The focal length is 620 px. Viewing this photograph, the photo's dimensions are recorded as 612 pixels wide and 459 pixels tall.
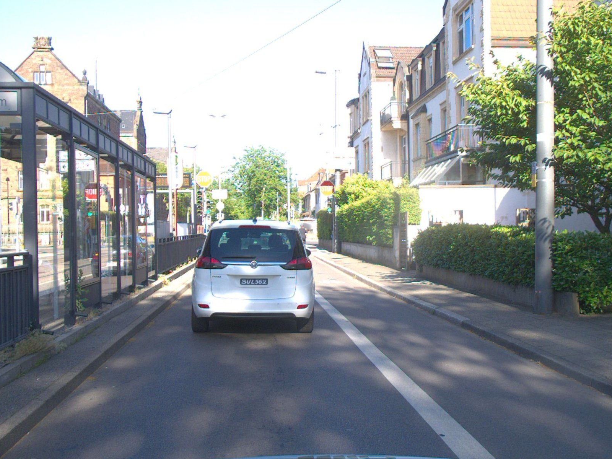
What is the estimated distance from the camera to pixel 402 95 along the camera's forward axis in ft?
136

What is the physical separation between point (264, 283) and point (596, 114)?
268 inches

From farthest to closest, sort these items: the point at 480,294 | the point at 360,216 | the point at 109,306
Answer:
the point at 360,216 → the point at 480,294 → the point at 109,306

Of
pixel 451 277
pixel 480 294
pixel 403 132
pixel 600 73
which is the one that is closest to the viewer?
pixel 600 73

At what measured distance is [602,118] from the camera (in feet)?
33.3

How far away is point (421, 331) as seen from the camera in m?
9.33

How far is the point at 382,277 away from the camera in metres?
18.5

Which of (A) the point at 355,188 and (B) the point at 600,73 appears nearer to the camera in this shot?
(B) the point at 600,73

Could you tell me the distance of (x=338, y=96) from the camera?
114 ft

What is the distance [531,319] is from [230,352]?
4.72 m

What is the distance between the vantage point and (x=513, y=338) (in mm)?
8220

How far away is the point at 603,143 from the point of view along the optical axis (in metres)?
9.86

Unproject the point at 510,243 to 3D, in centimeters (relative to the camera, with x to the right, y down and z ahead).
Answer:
(392, 26, 1181)

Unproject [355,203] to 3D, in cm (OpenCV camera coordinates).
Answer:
(226, -112, 2812)

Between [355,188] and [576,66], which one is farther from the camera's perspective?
[355,188]

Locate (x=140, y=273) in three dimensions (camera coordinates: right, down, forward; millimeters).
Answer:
(-3374, 851, 12624)

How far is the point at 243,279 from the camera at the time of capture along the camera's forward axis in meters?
8.35

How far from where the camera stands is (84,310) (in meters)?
8.17

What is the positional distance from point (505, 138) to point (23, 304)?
9.73 metres

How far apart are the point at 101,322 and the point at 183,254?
38.7 ft

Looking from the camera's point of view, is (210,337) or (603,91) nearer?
(210,337)

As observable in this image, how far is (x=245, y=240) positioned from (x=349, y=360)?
2212 millimetres

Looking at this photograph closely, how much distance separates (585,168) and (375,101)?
107 feet
